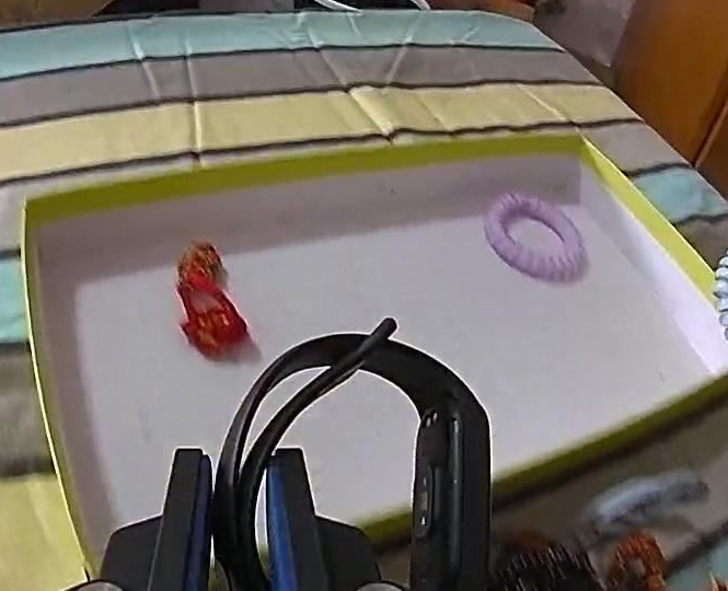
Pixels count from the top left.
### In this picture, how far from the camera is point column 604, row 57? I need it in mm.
That's 1707 mm.

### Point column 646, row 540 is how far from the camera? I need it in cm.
Looks like 21.6 cm.

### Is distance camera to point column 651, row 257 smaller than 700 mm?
yep

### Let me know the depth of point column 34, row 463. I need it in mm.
Estimated at 190 mm.

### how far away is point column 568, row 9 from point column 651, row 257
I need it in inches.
Around 61.8 in.

